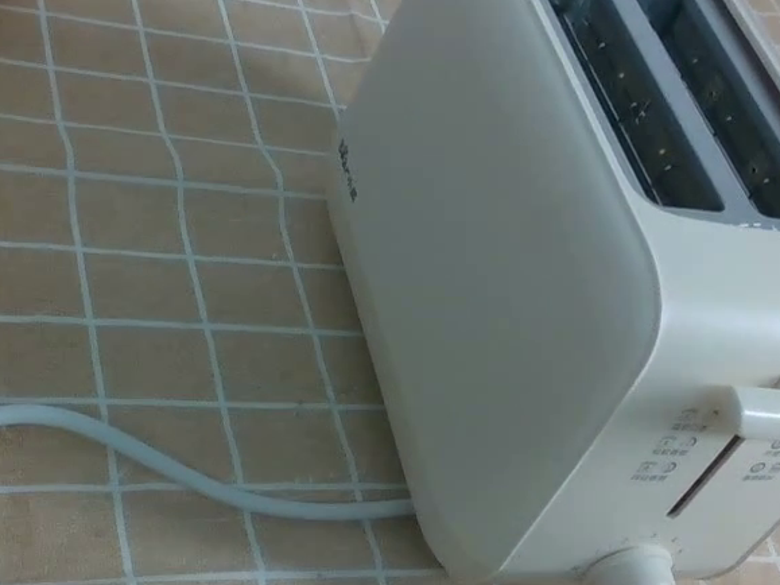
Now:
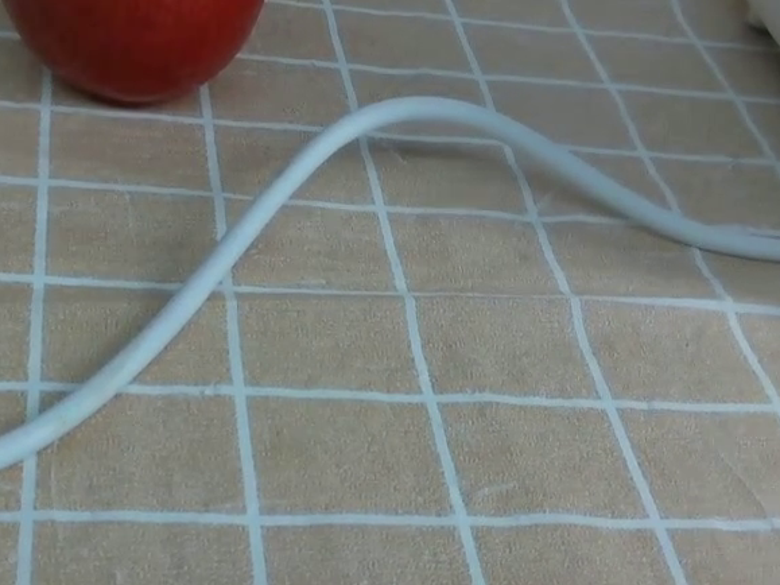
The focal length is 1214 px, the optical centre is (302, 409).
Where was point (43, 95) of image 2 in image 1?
out of view
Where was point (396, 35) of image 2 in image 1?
[23, 273]
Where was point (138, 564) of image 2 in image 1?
out of view
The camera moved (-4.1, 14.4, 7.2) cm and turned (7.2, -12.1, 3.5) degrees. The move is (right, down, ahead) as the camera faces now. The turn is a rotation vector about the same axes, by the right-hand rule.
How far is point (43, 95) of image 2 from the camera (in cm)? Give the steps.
In image 1: out of view, so can't triangulate
Estimated depth ~ 35.4 cm
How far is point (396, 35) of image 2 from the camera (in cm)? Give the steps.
In image 1: (23, 273)
Lens distortion: small
Corrected for the turn = (23, 273) rotated by (-7.2, 12.1, -3.5) degrees = (282, 437)
Disparity in y = 437 - 35 = 402 px
Pixels from centre = 437 - 409 = 28 px
Depth = (focal length * move down - pixels from centre * move ahead) / disparity = (1214 * 14.4 - 28 * 7.2) / 402 = (17481.6 - 201.6) / 402 = 17280 / 402 = 43.0 cm
